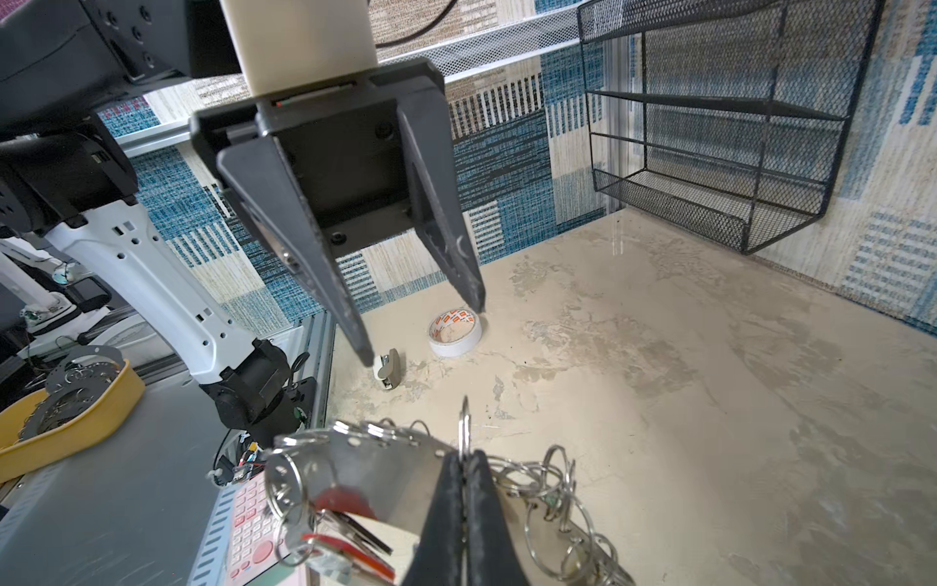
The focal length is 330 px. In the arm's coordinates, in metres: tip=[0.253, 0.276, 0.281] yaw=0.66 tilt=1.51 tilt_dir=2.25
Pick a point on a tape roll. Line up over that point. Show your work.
Tape roll: at (454, 330)
Spot straight below the gripper: below the picture
Error right in the picture: about -0.069 m
Error up in the picture: about 0.380 m
Picture right, in the arm's axes = (cos(yaw), sin(yaw)) = (cos(0.66), sin(0.66)) = (0.790, 0.613)
Picture up, in the arm's axes = (-sin(yaw), cos(yaw)) = (-0.613, 0.790)
Move = error right * picture right + error up * picture up = -0.069 * (0.790, 0.613) + 0.380 * (-0.613, 0.790) = (-0.287, 0.258) m
New position = tip + move = (0.253, 0.276) + (-0.287, 0.258) = (-0.034, 0.534) m
Distance to move = sqrt((-0.287)^2 + 0.258^2) = 0.386 m
Already lined up (within 0.02 m)? 0.386 >= 0.02, so no
